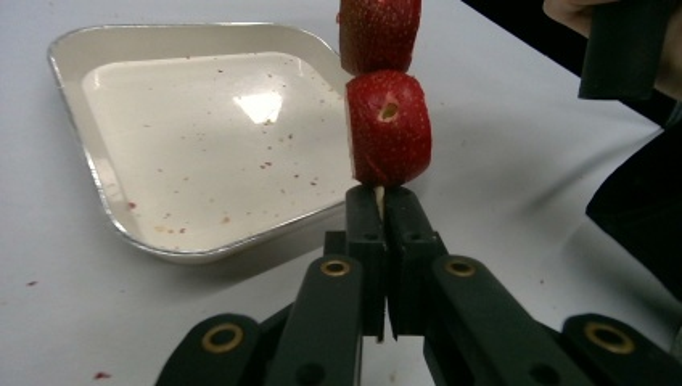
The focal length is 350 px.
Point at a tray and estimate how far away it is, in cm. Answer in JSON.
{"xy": [206, 108], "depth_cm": 18.2}
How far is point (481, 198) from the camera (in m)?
0.20
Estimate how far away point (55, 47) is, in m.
0.16
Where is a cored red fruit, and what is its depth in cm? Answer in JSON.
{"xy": [390, 124], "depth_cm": 8.7}
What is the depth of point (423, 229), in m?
0.08
